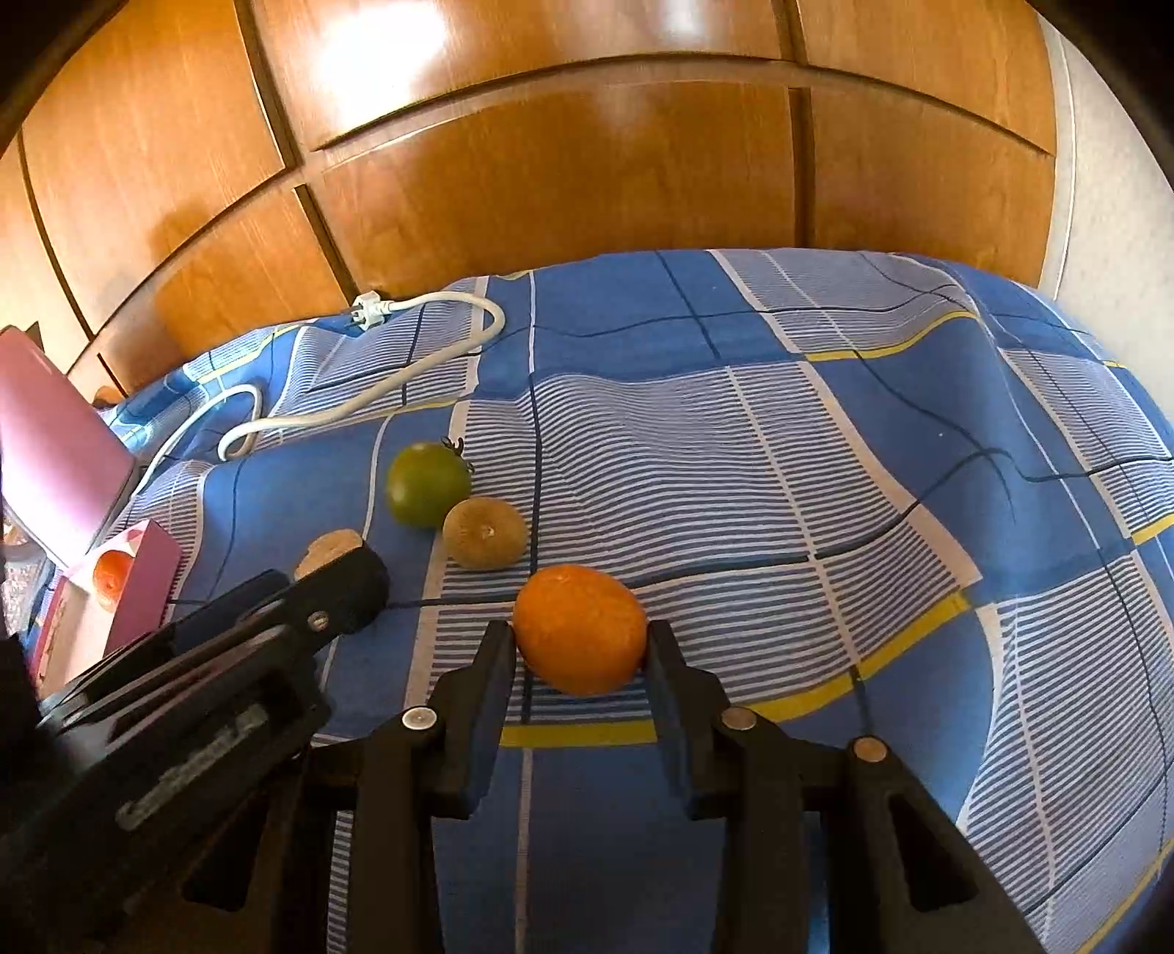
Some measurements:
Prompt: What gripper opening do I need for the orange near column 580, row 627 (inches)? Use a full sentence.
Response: Edge to edge, the orange near column 580, row 627 spans 1.4in.

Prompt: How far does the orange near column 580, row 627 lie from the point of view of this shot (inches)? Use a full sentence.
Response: The distance between the camera and the orange near column 580, row 627 comes out to 4.1in.

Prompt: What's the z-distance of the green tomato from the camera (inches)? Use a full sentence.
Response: The range from the camera to the green tomato is 6.2in.

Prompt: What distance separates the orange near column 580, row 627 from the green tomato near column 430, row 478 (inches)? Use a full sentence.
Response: The orange near column 580, row 627 and the green tomato near column 430, row 478 sit about 3.4in from each other.

